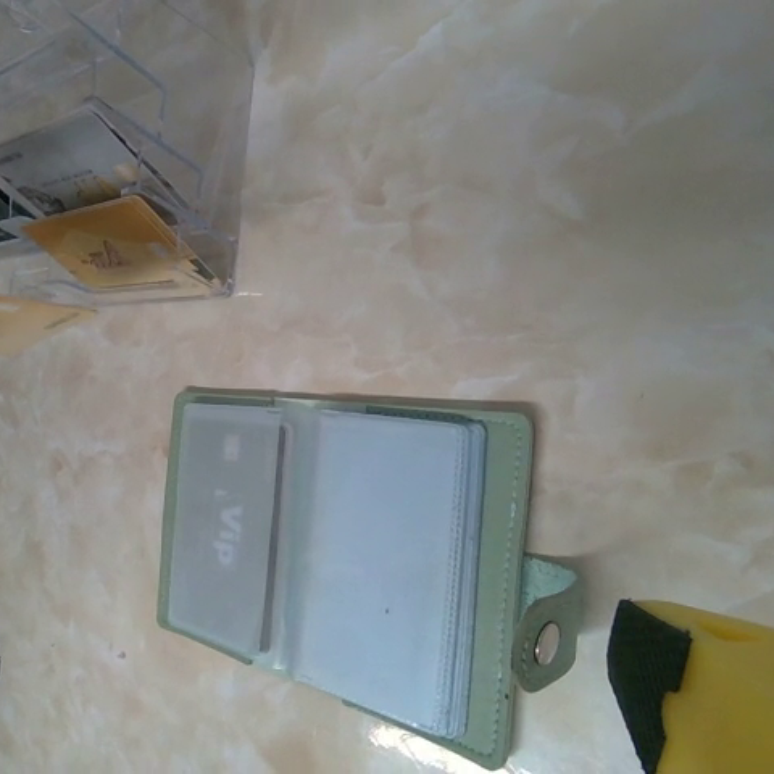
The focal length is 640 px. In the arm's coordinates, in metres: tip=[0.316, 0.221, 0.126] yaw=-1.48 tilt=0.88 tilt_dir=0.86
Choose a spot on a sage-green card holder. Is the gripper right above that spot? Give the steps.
Sage-green card holder: at (341, 552)
Spot straight below the gripper: (558, 556)
Error right in the image ~ -0.072 m
Error up in the image ~ -0.004 m
Image right, in the arm's axes = (cos(yaw), sin(yaw)) = (cos(-1.48), sin(-1.48)) = (0.091, -0.996)
Image up, in the arm's axes = (-sin(yaw), cos(yaw)) = (0.996, 0.091)
Move = error right * image right + error up * image up = -0.072 * (0.091, -0.996) + (-0.004) * (0.996, 0.091) = (-0.011, 0.071) m
New position = tip + move = (0.316, 0.221) + (-0.011, 0.071) = (0.305, 0.292) m
Length of the move = sqrt((-0.011)**2 + 0.071**2) = 0.072 m
Lined up (within 0.02 m)? 0.072 >= 0.02, so no
